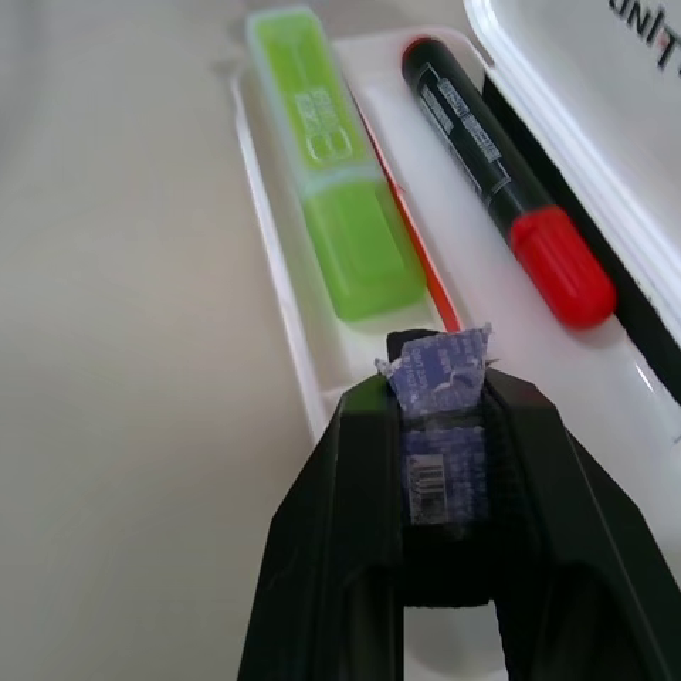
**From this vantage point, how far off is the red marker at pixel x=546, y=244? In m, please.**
around 0.153 metres

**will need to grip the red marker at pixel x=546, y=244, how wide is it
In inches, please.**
around 0.7 inches

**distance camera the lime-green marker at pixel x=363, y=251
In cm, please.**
around 14.8 centimetres

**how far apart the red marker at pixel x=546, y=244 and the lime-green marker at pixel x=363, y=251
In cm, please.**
around 5.0 centimetres

